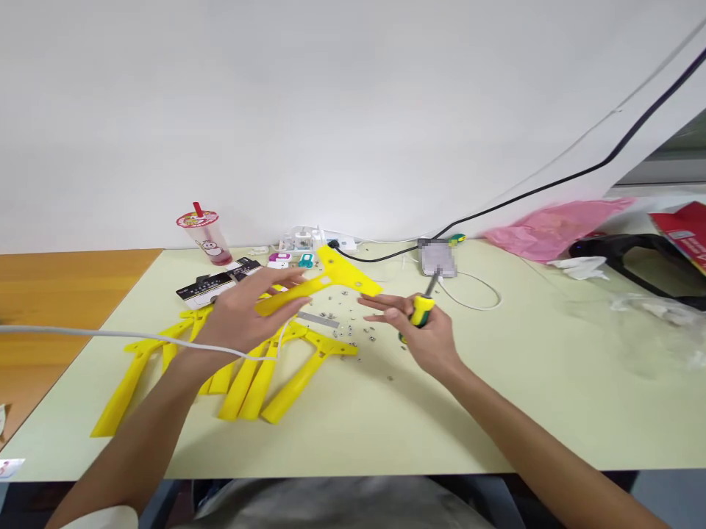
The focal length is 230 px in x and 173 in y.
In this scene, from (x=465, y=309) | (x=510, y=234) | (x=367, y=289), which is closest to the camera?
(x=367, y=289)

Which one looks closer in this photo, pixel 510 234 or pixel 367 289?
pixel 367 289

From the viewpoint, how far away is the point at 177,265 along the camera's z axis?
1.833 ft

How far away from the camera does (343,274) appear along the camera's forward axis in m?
0.281

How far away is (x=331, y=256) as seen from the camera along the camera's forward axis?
0.937 ft

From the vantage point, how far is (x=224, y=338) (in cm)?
20.6

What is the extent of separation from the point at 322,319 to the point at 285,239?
1.028 ft

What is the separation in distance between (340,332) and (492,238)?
0.566 meters

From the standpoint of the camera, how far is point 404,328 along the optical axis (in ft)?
0.983

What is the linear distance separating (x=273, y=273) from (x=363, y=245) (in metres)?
0.489

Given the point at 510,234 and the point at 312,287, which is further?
the point at 510,234

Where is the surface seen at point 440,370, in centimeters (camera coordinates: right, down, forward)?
(10.0, 16.5, 29.8)

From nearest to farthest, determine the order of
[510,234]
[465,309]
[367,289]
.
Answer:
[367,289], [465,309], [510,234]

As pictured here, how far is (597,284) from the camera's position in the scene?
0.652 metres

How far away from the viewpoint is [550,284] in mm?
635

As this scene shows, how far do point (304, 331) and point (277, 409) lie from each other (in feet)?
0.516

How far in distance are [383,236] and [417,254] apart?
111 millimetres

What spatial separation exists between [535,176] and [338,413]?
2.400 ft

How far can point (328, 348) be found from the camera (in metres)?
0.416

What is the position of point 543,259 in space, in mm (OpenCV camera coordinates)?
(483, -18, 710)

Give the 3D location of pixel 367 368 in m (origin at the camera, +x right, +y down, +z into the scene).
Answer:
(0.021, 0.236, 0.407)

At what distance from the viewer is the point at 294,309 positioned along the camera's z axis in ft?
0.859
